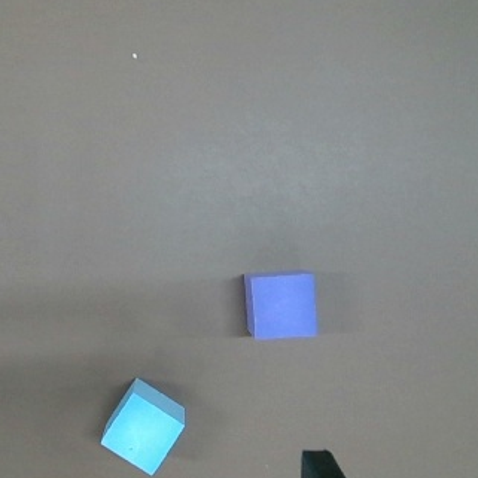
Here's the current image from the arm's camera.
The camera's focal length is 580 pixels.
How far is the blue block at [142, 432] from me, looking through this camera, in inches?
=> approximately 21.7 inches
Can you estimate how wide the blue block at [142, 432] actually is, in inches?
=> approximately 2.5 inches
